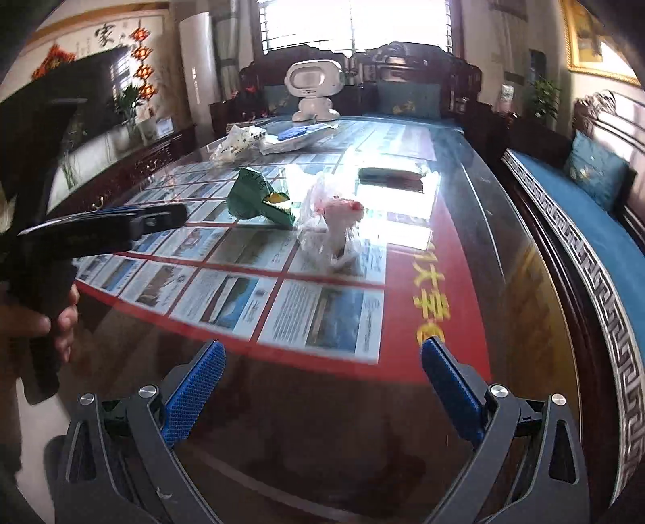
Question: I'm checking: the point at column 172, row 233 further than 620 mm from the camera?
Answer: No

Question: What's nearer the camera in this picture, the point at column 216, row 390 or the point at column 162, row 333?
Answer: The point at column 216, row 390

Question: Find the distance between the point at column 406, row 78 and the camera. (Unit: mm)
Answer: 1459 mm

Question: Which is the far one, the point at column 520, row 163 or the point at column 218, row 203?
Answer: The point at column 520, row 163

